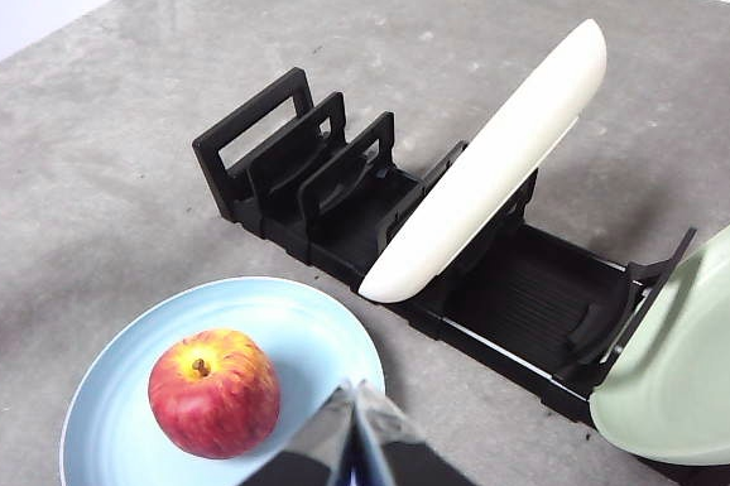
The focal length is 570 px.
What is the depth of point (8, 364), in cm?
41.4
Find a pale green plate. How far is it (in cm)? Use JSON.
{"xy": [671, 403], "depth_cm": 30.3}
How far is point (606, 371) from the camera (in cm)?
32.7
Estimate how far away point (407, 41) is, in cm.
62.6
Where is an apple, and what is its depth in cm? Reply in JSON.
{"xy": [214, 388], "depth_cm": 30.5}
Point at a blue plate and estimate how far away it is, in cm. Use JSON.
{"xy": [121, 461], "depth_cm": 35.4}
